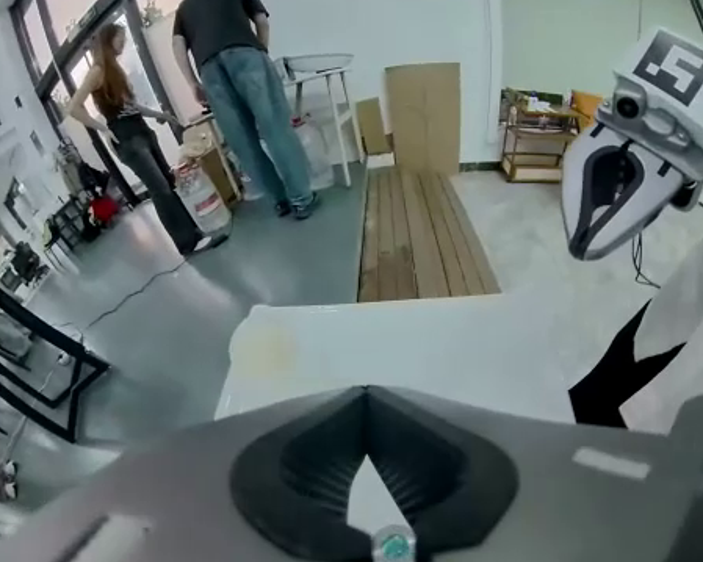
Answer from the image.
What is the distance between point (x=356, y=213) and the point @ (x=265, y=348), measured point to point (feet)?
Answer:
I'd say 4.1 ft.
From this vantage point, how far off is point (x=531, y=270) (feet)?
Answer:
Approximately 3.9 ft.
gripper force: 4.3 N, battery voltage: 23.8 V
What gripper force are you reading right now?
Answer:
My gripper force reads 4.3 N.
Which has the lower depth value, the point @ (x=265, y=348) or point (x=165, y=138)?
Answer:
Pretty sure it's the point @ (x=265, y=348).
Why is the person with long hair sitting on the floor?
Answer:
They aren't sitting; they're standing.
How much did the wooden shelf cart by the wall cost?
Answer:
Can't tell from the photo.
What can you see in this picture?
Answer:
Two people stand near a small table on the left of a room, with brown boards and cardboard in the middle, a white surface in front of your gripper, and another gripper on the right.
